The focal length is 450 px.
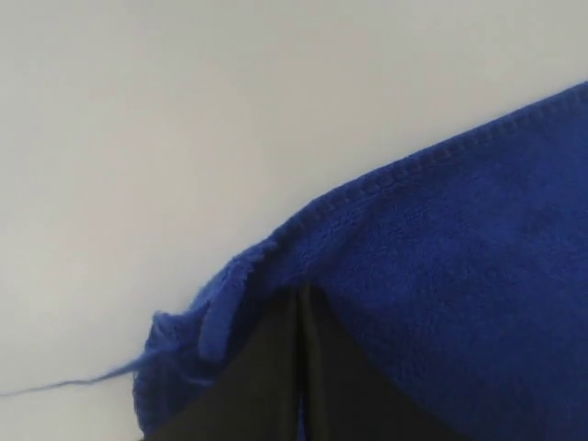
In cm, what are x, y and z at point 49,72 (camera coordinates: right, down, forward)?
(-6.8, -3.6, 12.8)

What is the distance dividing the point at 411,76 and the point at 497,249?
0.199 feet

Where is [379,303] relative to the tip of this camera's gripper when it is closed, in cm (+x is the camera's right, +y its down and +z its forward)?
(2.3, -0.3, 0.8)

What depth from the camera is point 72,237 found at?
0.13 m

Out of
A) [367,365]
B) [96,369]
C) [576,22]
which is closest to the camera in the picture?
[367,365]

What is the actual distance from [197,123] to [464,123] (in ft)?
0.28

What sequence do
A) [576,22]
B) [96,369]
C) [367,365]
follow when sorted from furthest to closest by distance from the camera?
[576,22] > [96,369] > [367,365]

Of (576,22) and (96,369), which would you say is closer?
(96,369)

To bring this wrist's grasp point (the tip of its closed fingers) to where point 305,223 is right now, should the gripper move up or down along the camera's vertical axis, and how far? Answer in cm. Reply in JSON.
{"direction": "up", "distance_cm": 2.5}

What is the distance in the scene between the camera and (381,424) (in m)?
0.06

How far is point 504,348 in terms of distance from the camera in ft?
0.43

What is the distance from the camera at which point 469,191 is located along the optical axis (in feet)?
0.45

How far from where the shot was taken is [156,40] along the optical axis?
0.440 feet

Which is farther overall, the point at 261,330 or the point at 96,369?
the point at 96,369

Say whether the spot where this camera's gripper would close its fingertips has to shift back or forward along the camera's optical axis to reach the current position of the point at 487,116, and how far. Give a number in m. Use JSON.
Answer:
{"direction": "forward", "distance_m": 0.032}

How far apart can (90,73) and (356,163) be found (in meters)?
0.08

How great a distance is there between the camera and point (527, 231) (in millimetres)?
136

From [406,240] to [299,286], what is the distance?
0.04 metres

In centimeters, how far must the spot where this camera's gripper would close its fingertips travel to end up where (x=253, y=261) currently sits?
2.0

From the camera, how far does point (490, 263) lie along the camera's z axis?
0.13 meters

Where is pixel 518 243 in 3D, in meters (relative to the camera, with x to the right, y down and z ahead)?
(0.067, 0.013, 0.135)

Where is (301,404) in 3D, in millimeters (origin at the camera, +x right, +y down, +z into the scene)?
(2, 44, 98)

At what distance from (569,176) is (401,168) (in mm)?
53

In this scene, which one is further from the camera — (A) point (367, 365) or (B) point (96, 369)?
(B) point (96, 369)

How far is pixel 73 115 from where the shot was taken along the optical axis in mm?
129

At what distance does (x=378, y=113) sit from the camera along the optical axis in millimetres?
145

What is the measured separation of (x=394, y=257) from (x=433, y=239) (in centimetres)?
1.3
